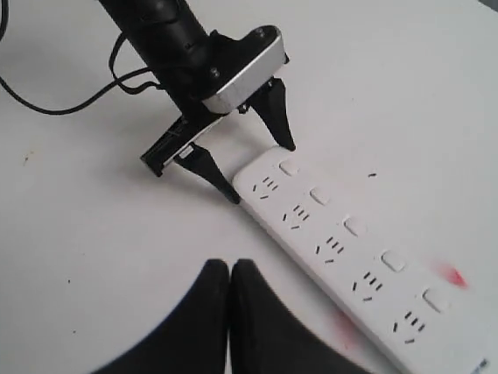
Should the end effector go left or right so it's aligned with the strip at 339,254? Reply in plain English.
Horizontally, the strip at 339,254 is offset from the gripper to the right.

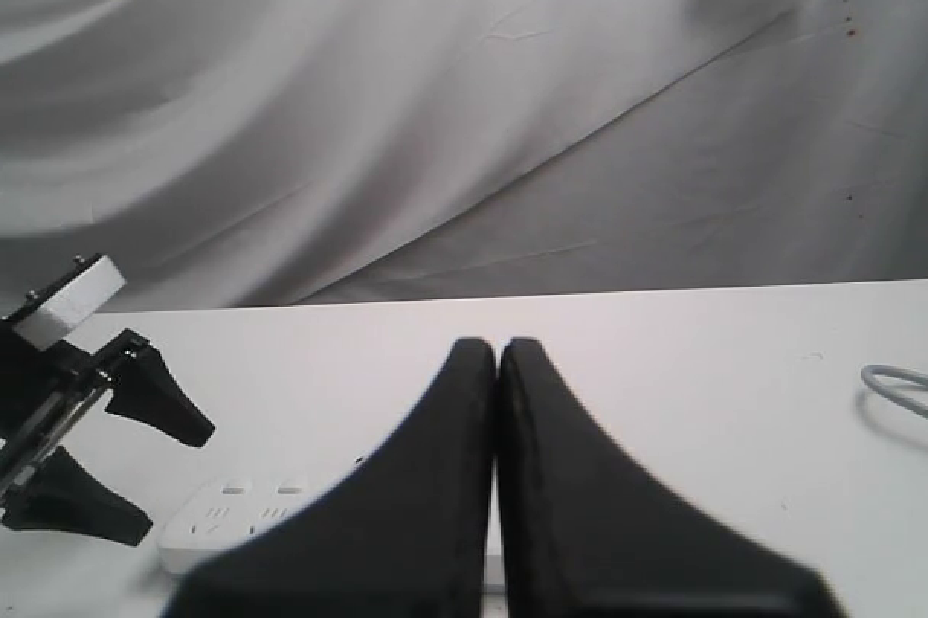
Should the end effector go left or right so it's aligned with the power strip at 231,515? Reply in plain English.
Horizontally, the power strip at 231,515 is offset from the gripper to the left.

